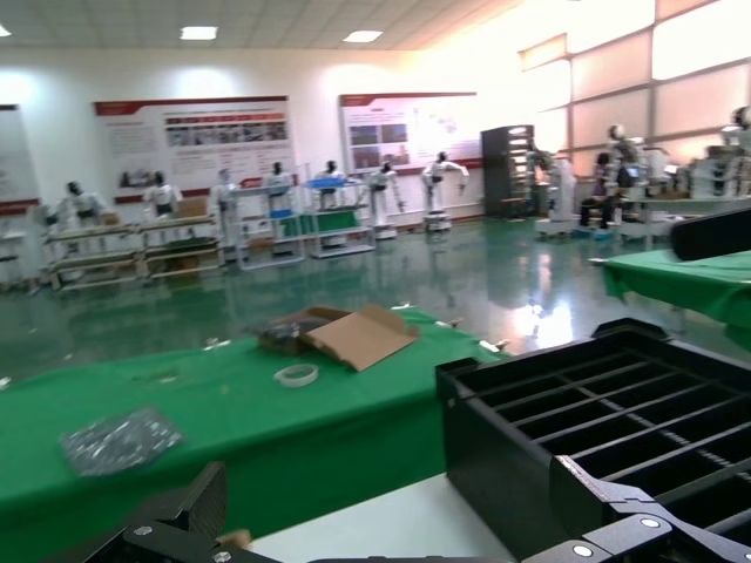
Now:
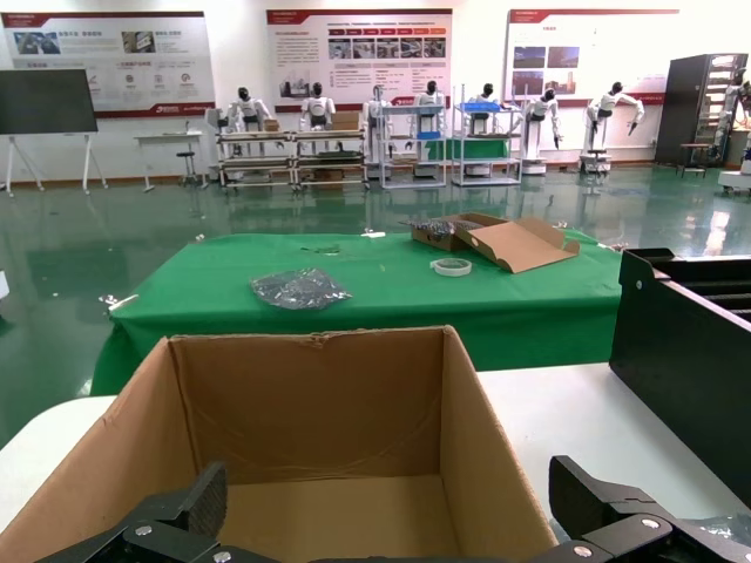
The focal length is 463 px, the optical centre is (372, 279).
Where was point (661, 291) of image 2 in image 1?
[467, 410]
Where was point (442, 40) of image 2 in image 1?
[282, 124]
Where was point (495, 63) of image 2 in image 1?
[335, 142]
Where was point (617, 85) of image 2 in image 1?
[442, 154]
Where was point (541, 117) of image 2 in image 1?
[383, 187]
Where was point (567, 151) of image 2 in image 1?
[411, 214]
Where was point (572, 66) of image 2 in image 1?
[402, 140]
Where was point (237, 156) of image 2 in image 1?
[73, 255]
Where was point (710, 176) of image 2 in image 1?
[529, 224]
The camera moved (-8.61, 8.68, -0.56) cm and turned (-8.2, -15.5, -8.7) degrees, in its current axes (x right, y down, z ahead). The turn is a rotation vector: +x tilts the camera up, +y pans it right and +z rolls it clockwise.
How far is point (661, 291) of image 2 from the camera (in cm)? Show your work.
Same point in image 1: (467, 410)
Lens distortion: small
Without the rotation = (467, 410) rotated by (8.2, 15.5, 8.7) degrees = (585, 373)
Disparity in y = 373 − 291 = 82 px
Pixels from centre = 373 − 279 = 94 px
Depth = (focal length × move down − pixels from centre × move ahead) / disparity = (463 × 8.68 − 94 × (-0.56)) / 82 = (4018.84 − (-52.64)) / 82 = 4071.48 / 82 = 49.7 cm
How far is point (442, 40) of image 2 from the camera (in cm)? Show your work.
Same point in image 1: (282, 124)
Lens distortion: small
Without the rotation = (282, 124) rotated by (8.2, 15.5, 8.7) degrees = (438, 45)
Disparity in y = 45 − 40 = 5 px, too small to triangulate
Estimated depth ≈ 711.0 cm
